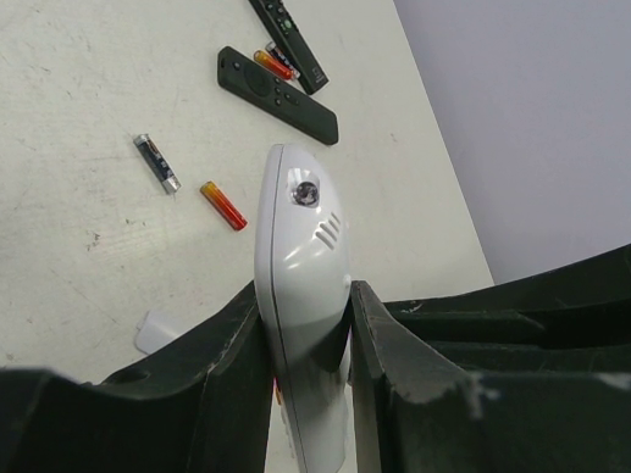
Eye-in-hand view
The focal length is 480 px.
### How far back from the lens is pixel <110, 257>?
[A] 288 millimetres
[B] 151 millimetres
A

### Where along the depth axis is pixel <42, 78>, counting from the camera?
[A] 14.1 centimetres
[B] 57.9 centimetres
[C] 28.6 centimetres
C

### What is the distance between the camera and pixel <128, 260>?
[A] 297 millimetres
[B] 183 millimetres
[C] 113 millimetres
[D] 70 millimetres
A

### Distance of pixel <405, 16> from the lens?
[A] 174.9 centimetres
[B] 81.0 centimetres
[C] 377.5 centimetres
B

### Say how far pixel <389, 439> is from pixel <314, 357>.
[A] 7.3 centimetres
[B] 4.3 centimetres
A

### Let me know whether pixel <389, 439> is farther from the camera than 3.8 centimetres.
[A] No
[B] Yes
B

